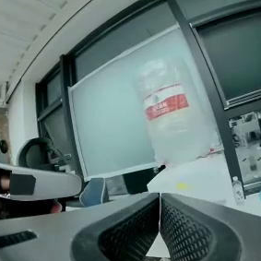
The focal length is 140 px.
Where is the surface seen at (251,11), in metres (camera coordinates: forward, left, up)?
(0.659, -0.944, 1.024)

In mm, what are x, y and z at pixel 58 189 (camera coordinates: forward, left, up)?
(139, 77, -61)

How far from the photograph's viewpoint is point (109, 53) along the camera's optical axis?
60.83 inches

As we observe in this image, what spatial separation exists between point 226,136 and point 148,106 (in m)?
0.66

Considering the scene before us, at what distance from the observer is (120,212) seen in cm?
7.7

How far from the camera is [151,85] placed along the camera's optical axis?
0.53 metres

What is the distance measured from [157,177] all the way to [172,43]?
115.4cm

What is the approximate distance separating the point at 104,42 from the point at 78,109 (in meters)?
0.88

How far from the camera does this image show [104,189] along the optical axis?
110.2 centimetres

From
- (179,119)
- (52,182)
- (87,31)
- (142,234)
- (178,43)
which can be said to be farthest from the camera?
(87,31)

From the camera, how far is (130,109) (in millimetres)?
1366

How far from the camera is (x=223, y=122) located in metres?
0.82

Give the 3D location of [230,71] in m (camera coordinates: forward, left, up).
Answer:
(0.892, -0.789, 0.492)

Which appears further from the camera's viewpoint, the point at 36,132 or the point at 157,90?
the point at 36,132

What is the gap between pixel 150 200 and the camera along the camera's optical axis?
9.5 cm

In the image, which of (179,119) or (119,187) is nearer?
(179,119)

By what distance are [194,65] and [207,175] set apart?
0.96 m

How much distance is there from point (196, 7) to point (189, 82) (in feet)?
3.74

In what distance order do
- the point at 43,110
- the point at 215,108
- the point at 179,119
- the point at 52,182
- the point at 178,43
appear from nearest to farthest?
the point at 52,182 < the point at 179,119 < the point at 215,108 < the point at 178,43 < the point at 43,110

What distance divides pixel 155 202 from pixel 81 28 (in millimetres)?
2039

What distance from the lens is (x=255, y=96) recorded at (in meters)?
0.71

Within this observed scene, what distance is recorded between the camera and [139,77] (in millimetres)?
566

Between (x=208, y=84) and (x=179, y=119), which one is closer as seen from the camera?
(x=179, y=119)
